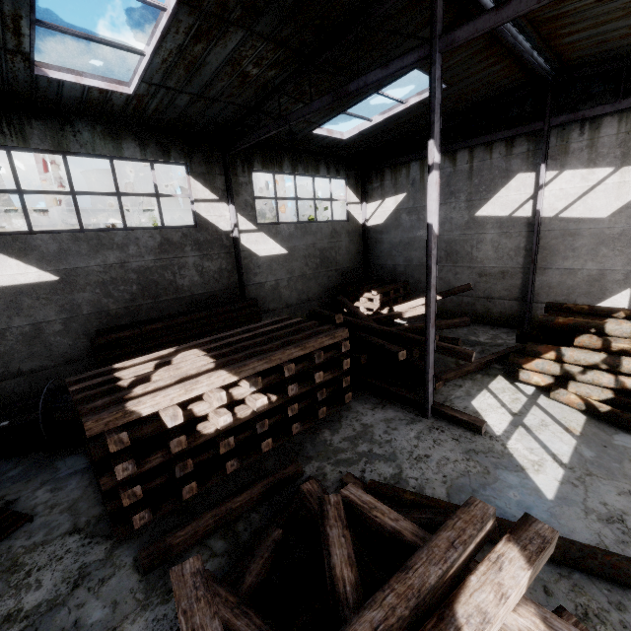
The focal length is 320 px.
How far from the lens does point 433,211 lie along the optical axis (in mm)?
6172

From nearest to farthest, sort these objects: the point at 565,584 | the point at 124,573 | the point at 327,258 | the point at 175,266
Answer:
the point at 565,584 < the point at 124,573 < the point at 175,266 < the point at 327,258

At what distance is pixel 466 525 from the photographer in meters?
2.63

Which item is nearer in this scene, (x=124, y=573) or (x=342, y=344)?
(x=124, y=573)

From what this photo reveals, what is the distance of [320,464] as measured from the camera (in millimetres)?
6078

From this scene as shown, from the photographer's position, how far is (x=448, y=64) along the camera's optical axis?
874 cm

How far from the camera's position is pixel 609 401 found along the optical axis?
7.14 metres

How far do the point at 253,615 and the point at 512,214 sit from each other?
45.4 ft

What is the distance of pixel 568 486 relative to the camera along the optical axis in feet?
17.0

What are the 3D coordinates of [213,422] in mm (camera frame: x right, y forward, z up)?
(-1818, 5621, -1906)

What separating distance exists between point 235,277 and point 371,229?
819cm

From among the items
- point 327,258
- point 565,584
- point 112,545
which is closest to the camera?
point 565,584

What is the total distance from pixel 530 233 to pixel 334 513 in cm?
1264

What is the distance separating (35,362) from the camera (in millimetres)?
8602

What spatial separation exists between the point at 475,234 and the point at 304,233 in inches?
287

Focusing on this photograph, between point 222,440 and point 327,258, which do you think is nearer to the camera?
point 222,440

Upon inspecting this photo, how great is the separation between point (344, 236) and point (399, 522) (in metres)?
14.5

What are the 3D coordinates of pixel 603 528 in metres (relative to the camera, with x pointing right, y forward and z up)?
(4.07, 4.45, -3.01)

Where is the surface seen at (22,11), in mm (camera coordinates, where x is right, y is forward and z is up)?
(-4928, 5301, 5110)

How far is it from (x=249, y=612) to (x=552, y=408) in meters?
7.65

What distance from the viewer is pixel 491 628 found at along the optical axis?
1991 millimetres

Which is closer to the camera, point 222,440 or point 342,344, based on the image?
point 222,440

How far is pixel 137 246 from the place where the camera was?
9.88 metres
